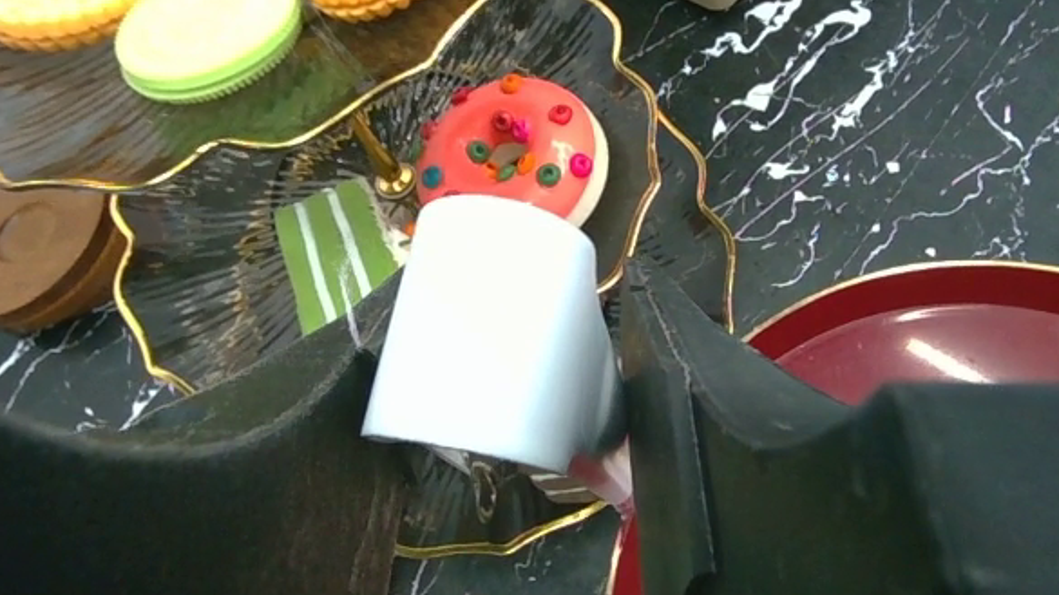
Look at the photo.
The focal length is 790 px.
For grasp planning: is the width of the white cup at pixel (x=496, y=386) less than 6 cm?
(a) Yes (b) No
a
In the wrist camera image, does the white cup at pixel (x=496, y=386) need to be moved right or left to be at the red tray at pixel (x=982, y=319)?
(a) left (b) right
b
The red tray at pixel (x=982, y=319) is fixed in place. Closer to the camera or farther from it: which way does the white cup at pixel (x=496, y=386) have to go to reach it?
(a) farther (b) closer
a
